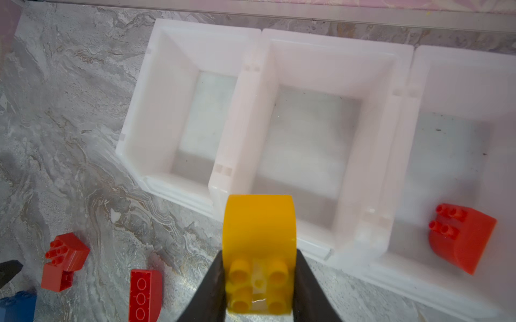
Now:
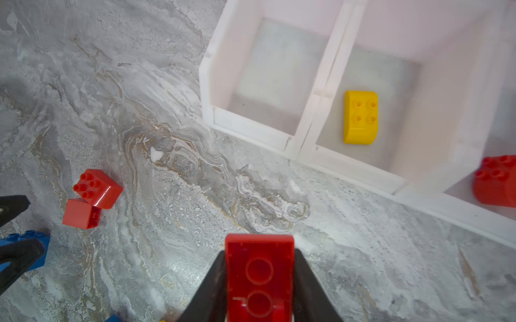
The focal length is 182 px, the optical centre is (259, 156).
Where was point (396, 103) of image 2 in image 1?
[336, 147]
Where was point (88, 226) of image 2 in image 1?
[61, 289]
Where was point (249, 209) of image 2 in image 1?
[197, 268]
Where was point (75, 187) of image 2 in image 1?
[46, 254]
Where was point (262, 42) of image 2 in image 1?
[201, 95]
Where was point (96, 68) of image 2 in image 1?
[65, 137]
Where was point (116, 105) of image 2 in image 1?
[82, 170]
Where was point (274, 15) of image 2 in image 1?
[208, 67]
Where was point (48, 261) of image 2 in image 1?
[35, 319]
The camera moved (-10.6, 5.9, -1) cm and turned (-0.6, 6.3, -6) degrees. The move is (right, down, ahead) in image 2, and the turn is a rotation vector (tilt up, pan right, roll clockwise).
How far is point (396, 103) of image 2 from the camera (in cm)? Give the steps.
Match in image 1: (336, 147)
Lens distortion: small
Corrected for the turn = (336, 147) rotated by (0.6, -6.3, 6) degrees = (314, 152)
Parallax in x = 314 − 396 = -82 px
Pixels from centre = 314 − 259 = 55 px
Depth = (focal length × move right − pixels from centre × move ahead) ÷ parallax = (182 × (-10.6) − 55 × (-1)) ÷ (-82) = (-1929.2 − (-55)) ÷ (-82) = -1874.2 ÷ (-82) = 22.9 cm
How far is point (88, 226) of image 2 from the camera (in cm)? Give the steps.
Match in image 1: (61, 289)
Lens distortion: small, but non-square pixels can throw off triangulation
Depth by eye ≈ 24.2 cm
